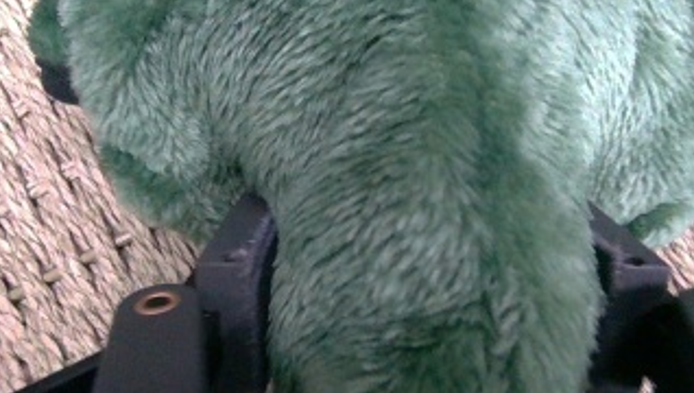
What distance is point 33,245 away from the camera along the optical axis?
0.139 m

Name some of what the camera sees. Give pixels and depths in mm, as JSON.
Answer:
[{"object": "toy", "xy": [417, 145], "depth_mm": 68}]

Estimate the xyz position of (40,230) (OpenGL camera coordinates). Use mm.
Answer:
(-88, -10, -139)

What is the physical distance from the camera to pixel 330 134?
74mm

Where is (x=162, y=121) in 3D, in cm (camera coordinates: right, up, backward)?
(-3.4, 1.4, -8.8)

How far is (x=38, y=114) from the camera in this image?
14.3 centimetres

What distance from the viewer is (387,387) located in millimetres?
62

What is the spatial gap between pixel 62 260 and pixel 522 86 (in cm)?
13.2

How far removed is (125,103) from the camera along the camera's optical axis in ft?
0.289

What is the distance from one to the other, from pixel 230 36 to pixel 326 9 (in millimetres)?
17

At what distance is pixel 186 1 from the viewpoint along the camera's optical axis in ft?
0.271

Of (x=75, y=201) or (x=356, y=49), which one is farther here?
(x=75, y=201)

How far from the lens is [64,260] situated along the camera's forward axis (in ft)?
0.453

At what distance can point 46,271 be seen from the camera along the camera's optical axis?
0.452ft

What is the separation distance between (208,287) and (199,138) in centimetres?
3.0

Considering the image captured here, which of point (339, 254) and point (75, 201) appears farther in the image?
point (75, 201)

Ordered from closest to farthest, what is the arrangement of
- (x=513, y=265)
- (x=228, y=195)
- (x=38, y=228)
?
(x=513, y=265) < (x=228, y=195) < (x=38, y=228)

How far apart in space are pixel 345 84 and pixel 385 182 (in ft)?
0.058
